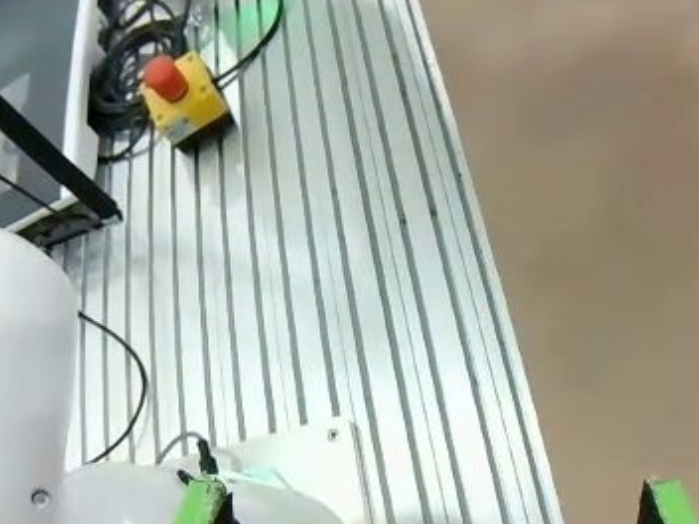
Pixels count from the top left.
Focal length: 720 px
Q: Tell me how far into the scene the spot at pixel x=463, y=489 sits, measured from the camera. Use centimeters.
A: Maybe 52.8 cm.
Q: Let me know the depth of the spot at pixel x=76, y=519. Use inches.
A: Approximately 13.5 in.
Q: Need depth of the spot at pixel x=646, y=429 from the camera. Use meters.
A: Roughly 0.365 m.
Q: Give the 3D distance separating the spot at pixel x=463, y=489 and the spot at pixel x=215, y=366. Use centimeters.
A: About 26.1 cm apart.
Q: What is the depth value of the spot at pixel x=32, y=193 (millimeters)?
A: 786 mm from the camera.
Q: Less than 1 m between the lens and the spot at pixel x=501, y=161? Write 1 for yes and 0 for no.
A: 1
